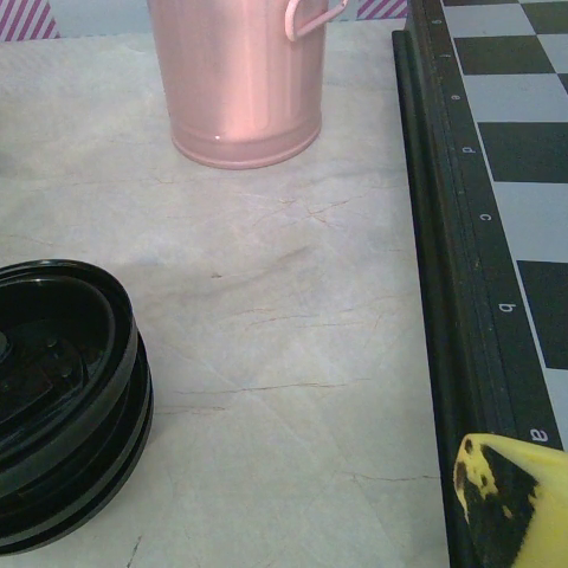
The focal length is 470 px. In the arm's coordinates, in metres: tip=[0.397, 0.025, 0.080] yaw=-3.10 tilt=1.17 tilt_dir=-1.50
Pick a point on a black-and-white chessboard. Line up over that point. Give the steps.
Black-and-white chessboard: pixel (518, 178)
Spot straight below the gripper: (241, 541)
Error right in the picture ≈ 0.112 m
Error up in the picture ≈ 0.110 m
Picture right, in the arm's axes = (cos(yaw), sin(yaw)) = (cos(-3.10), sin(-3.10)) = (-0.999, -0.042)
Picture up, in the arm's axes = (-sin(yaw), cos(yaw)) = (0.042, -0.999)
Move = error right · picture right + error up · picture up = 0.112 · (-0.999, -0.042) + 0.110 · (0.042, -0.999) = (-0.107, -0.115) m
Target = tip + move = (0.397, 0.025) + (-0.107, -0.115) = (0.290, -0.090) m
Length of the move = √((-0.107)² + (-0.115)²) = 0.157 m
Lined up before the move (within 0.02 m)? 0.157 ≥ 0.02, so no
